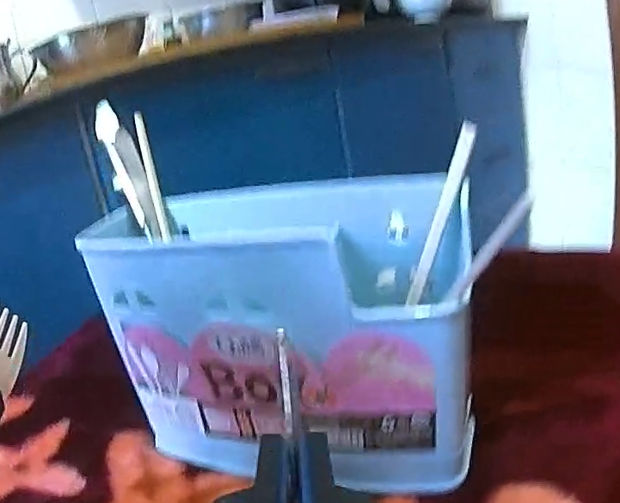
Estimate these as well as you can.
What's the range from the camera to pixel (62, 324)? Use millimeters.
703 millimeters.
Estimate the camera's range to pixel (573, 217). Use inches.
Pixel (573, 217) sits about 59 inches away.
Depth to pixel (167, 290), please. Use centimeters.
24 centimeters from the camera.
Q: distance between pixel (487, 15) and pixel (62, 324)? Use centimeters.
About 135 centimeters.
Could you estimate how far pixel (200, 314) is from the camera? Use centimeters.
I'd say 24 centimeters.
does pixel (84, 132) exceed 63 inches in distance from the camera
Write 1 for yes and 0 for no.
0
